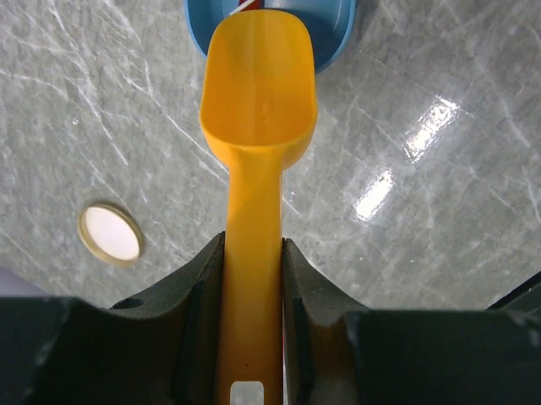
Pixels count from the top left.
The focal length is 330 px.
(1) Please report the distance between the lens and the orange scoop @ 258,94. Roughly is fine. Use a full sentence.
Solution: Relative to the camera, the orange scoop @ 258,94 sits at a depth of 0.14 metres.
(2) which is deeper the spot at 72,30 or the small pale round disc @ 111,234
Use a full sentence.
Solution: Given the spot at 72,30 and the small pale round disc @ 111,234, the farther one from the lens is the small pale round disc @ 111,234.
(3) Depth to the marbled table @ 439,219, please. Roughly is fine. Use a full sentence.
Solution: Relative to the camera, the marbled table @ 439,219 sits at a depth of 0.27 metres.
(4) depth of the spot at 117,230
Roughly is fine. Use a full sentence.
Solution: Seen from the camera, the spot at 117,230 lies at a depth of 0.39 metres.
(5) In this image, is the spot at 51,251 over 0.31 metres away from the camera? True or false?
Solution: True.
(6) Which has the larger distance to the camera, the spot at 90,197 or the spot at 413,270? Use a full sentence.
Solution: Between the spot at 90,197 and the spot at 413,270, the greater distance from the camera belongs to the spot at 90,197.
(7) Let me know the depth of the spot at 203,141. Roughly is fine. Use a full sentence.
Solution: From the lens, the spot at 203,141 is about 0.30 metres away.
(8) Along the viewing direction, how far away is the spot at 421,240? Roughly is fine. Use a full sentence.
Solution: Relative to the camera, the spot at 421,240 sits at a depth of 0.28 metres.
